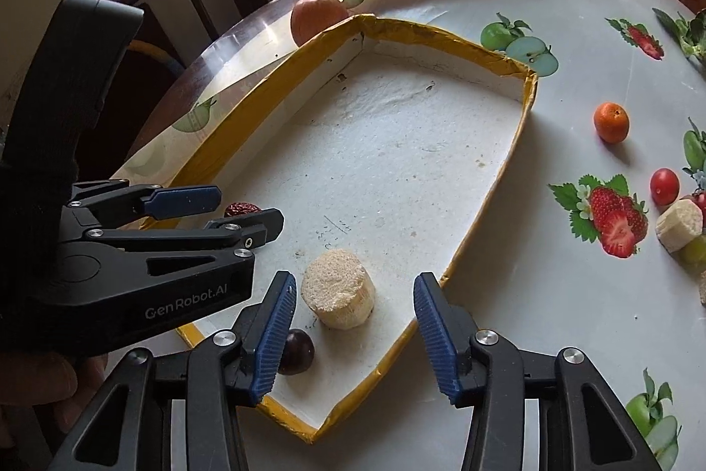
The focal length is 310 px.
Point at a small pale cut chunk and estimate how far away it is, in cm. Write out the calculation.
Pixel: (337, 289)
Edges: (312, 310), (366, 271)
Span in pixels = √((366 − 312)² + (310 − 271)²) = 67 px
Physical span ≈ 3.5 cm
Depth = focal length × physical span ÷ span in pixels = 310 × 3.5 ÷ 67 = 16.2 cm
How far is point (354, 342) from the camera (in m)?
0.165
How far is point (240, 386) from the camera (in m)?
0.064
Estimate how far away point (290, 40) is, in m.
0.425
